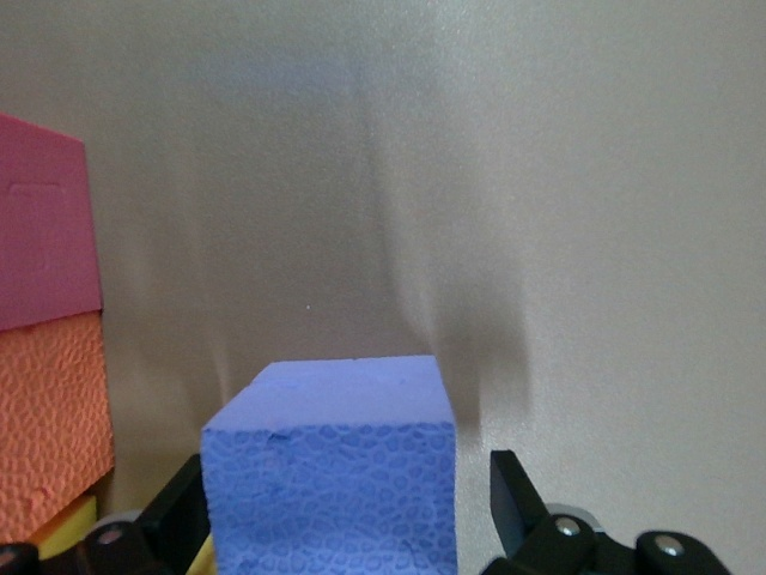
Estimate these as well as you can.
The off-center distance of the orange block located at (56, 452) from the gripper centerline is 9 cm to the left.
The lateral move that lines the hand up with the yellow block located at (67, 527) is 10 cm to the left.
The end-effector-frame vertical offset from the gripper line to the yellow block located at (67, 527) comes out to 2 cm down.
The blue-purple block located at (328, 460) lies roughly 6 cm from the fingertips.
